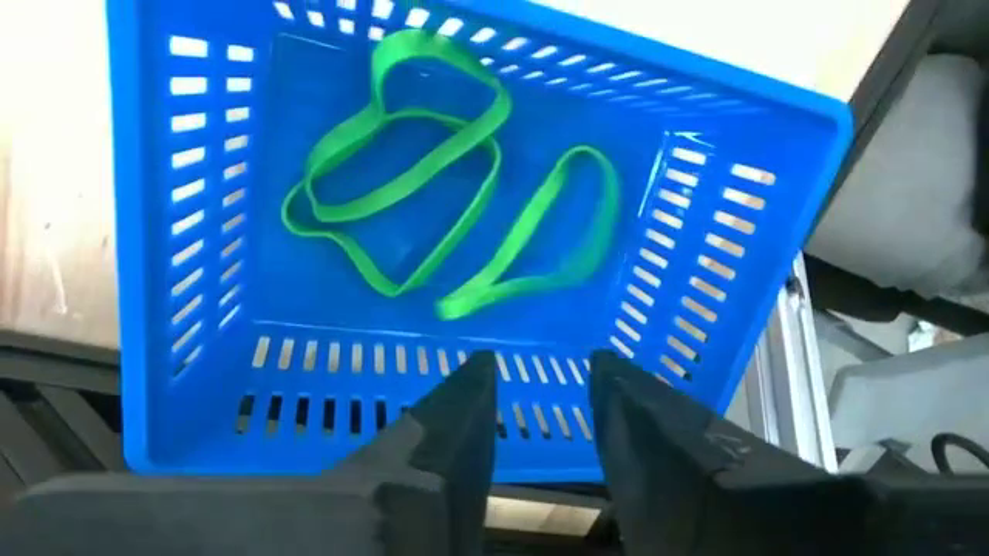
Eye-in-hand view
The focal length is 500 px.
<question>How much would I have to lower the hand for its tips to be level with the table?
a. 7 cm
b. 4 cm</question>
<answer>a.</answer>
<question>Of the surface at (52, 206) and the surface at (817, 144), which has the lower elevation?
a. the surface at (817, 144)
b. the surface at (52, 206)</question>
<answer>b.</answer>
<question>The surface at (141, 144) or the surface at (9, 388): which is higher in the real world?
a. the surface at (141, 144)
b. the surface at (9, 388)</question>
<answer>a.</answer>
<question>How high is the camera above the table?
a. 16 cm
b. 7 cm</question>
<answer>a.</answer>
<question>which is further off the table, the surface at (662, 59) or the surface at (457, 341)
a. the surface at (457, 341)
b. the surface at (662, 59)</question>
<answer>b.</answer>
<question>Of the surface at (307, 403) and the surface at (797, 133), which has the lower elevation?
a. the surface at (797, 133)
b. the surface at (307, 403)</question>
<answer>b.</answer>
